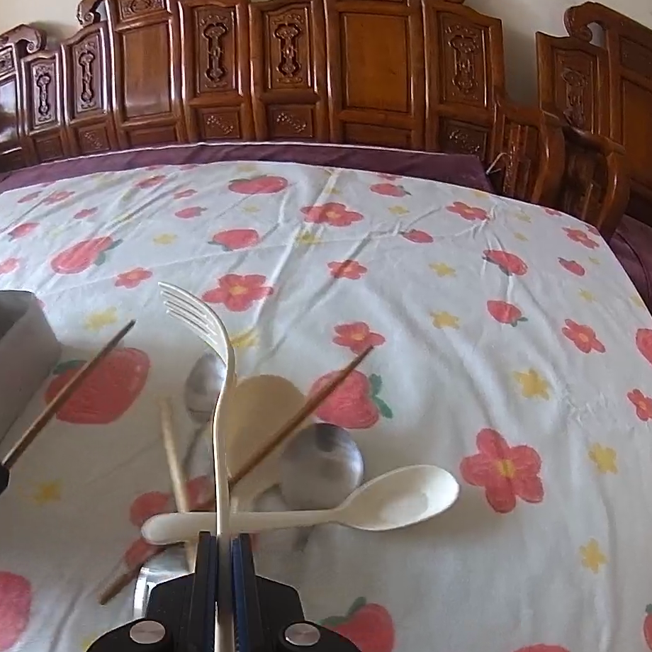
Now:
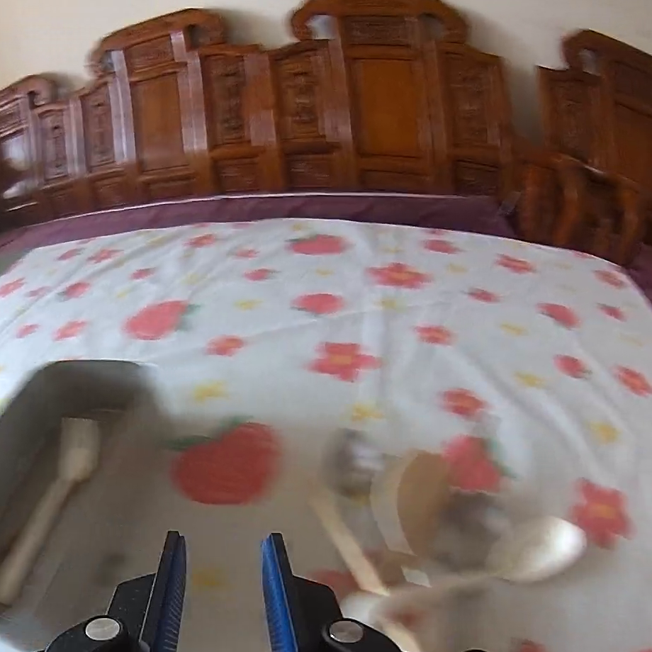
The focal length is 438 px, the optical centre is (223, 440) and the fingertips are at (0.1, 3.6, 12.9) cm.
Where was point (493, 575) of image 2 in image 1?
[334, 518]
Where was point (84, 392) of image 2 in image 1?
out of view
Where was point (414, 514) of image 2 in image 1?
[253, 440]
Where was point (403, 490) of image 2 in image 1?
[245, 414]
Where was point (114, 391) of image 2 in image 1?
[7, 319]
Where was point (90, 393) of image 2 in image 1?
out of view
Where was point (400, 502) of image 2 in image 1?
[238, 426]
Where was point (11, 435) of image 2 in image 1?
out of view
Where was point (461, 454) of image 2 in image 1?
[335, 387]
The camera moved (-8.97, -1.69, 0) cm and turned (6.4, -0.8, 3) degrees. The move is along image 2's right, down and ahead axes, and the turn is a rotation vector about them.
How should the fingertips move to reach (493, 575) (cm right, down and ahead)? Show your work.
Same point in image 1: (334, 518)
Lens distortion: too large to triangulate
Depth ~ 20.6 cm
Right of the camera ~ 15.3 cm
Down from the camera ~ 7.7 cm
From the fingertips = (right, down, depth) - fingertips = (15.3, 7.7, 20.6) - (0.1, 3.6, 12.9) = (15.2, 4.1, 7.7) cm
Between the fingers? no
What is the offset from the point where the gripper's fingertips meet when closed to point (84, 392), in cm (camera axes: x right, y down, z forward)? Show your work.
Same point in image 1: out of view, so can't triangulate
Depth ~ 35.3 cm
Right of the camera ~ -11.7 cm
Down from the camera ~ -4.0 cm
From the fingertips = (right, down, depth) - fingertips = (-11.7, -4.0, 35.3) - (0.1, 3.6, 12.9) = (-11.8, -7.6, 22.4) cm
Between the fingers? no
